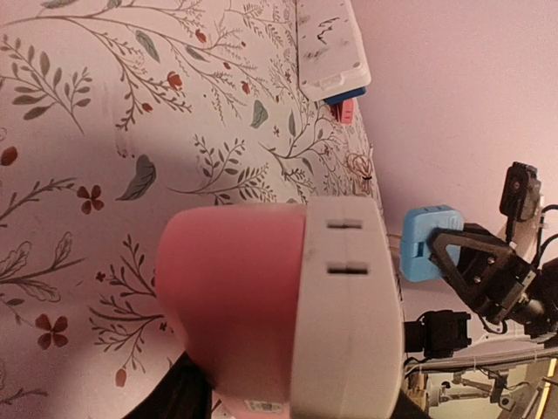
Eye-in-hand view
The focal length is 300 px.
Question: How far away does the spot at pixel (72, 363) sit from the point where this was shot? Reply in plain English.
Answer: The camera is separated from the spot at pixel (72, 363) by 8.3 cm.

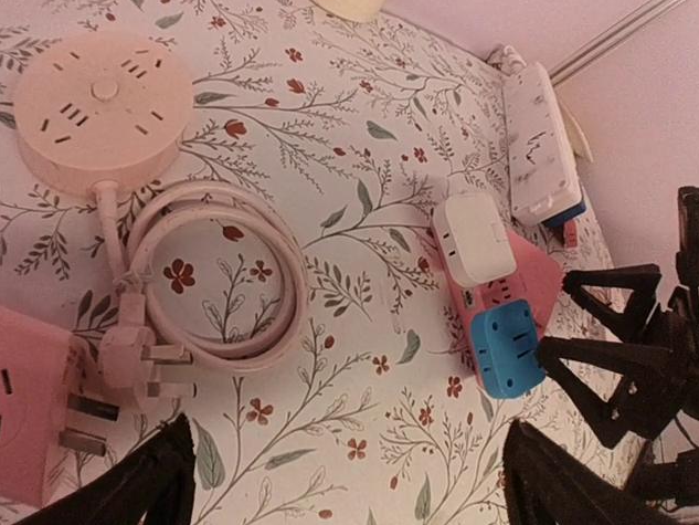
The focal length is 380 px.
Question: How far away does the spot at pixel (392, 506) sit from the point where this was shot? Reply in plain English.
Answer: The camera is separated from the spot at pixel (392, 506) by 19.5 cm.

